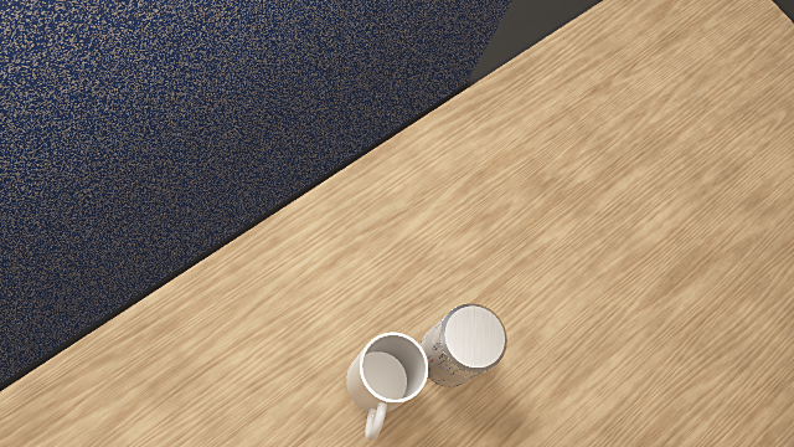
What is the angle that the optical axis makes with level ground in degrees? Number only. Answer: 66
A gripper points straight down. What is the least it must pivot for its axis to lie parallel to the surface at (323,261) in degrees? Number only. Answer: 90
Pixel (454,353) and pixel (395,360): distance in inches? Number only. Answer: 4.5
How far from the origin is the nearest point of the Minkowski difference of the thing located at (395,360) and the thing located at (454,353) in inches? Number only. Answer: 0.7
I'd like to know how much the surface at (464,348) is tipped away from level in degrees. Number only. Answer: 0
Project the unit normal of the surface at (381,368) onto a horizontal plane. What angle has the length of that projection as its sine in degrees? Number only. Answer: 0
